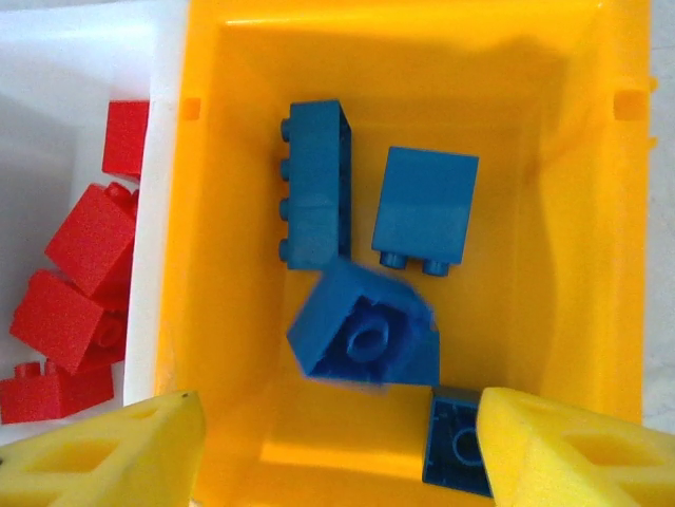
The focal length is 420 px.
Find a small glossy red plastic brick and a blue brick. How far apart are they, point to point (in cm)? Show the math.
Small glossy red plastic brick: at (80, 333), depth ≈ 17.3 cm
Blue brick: at (427, 187), depth ≈ 14.5 cm
Gap in the image plane ≈ 15.0 cm
Depth gap = 17.3 − 14.5 = 2.8 cm
Straight-line distance = √(gap in the image plane² + depth gap²) = √(15.0² + 2.8²) = 15.3 cm
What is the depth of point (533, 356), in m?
0.143
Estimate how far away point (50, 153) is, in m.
0.202
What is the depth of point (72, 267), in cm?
17.5
